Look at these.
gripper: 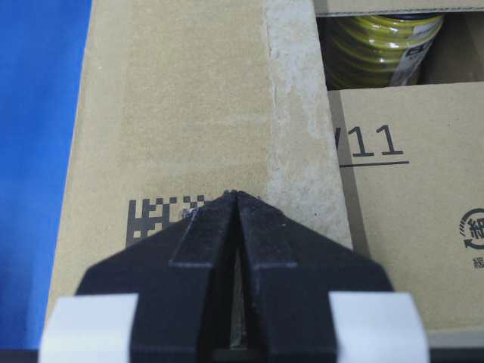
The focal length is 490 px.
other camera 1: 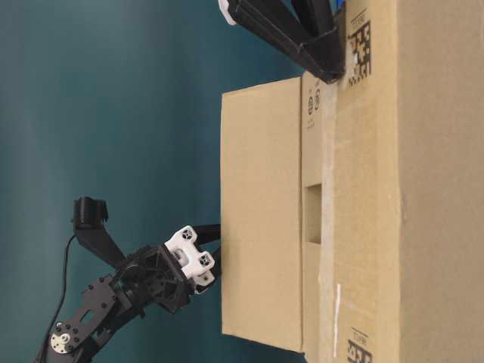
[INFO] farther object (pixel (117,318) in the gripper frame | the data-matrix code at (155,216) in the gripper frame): The data-matrix code at (155,216) in the gripper frame
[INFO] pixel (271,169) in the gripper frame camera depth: 18.4 centimetres
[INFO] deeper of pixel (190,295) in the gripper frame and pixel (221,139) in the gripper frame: Pixel (221,139) in the gripper frame
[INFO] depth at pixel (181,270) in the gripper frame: 9.5 centimetres
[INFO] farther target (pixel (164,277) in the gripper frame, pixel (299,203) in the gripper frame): Pixel (299,203) in the gripper frame
